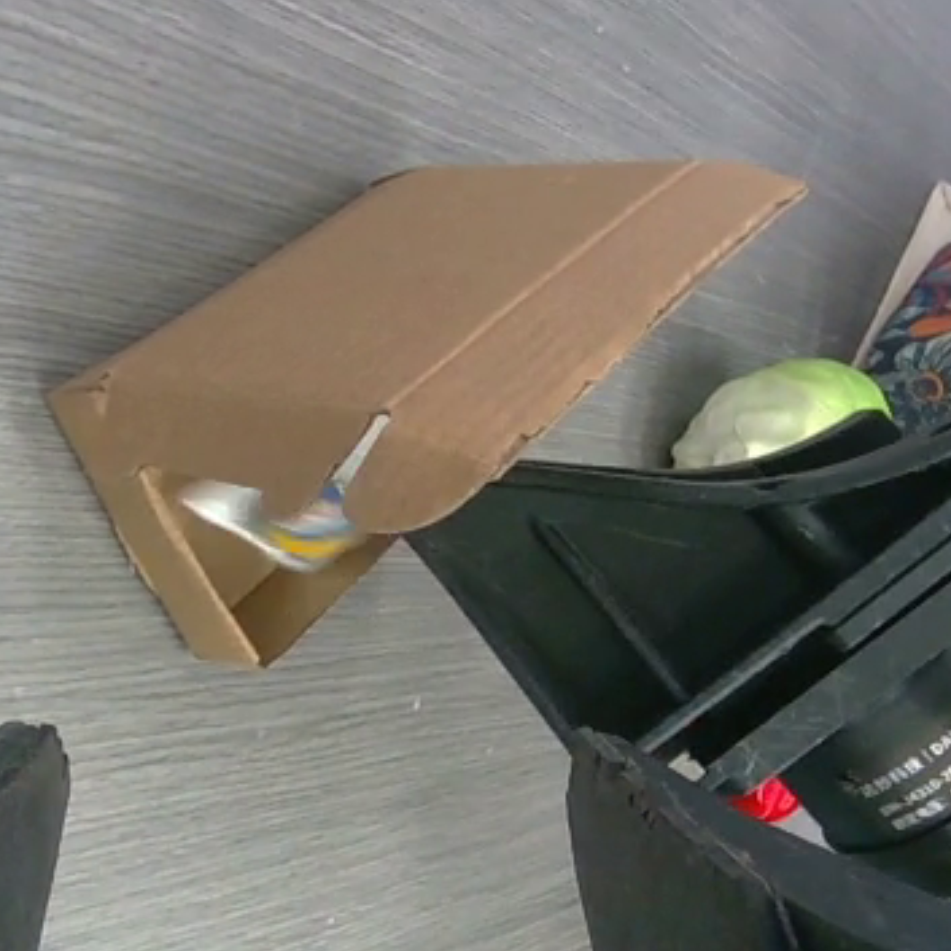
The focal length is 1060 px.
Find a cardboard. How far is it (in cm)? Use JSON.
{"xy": [462, 300], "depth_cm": 21.2}
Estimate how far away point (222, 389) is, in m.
0.210
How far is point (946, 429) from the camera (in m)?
0.191
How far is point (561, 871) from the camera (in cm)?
44.9
